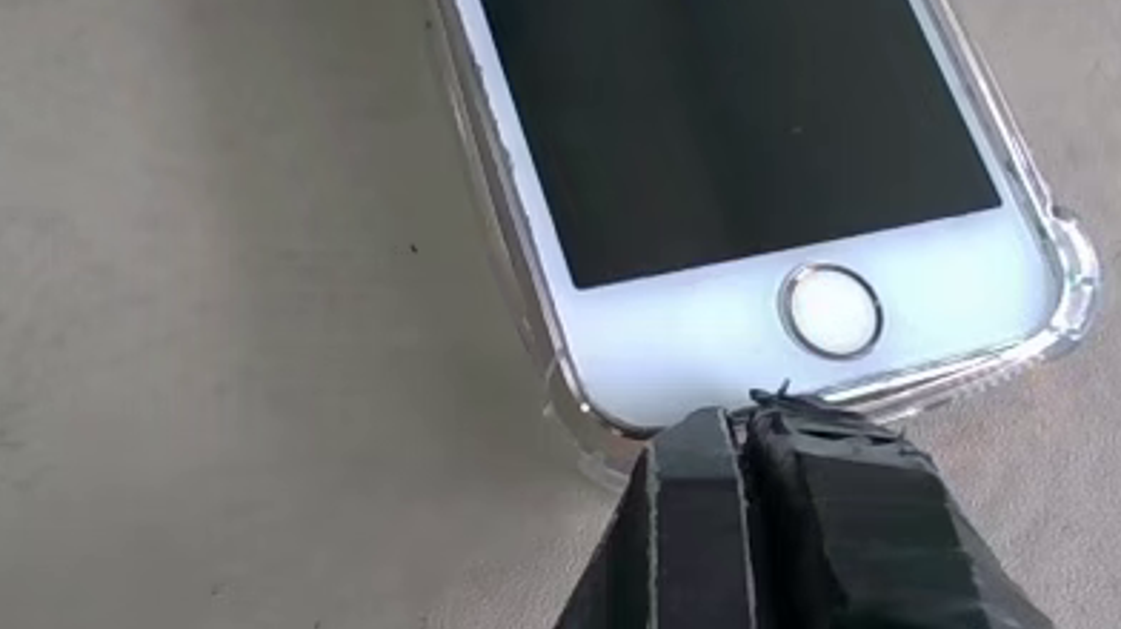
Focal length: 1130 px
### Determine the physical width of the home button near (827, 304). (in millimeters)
11 mm

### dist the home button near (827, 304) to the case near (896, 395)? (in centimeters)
1.1 cm

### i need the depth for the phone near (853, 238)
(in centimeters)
11.6 cm

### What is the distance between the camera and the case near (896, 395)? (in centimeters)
11.3 cm

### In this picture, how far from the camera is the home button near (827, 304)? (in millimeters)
113 mm

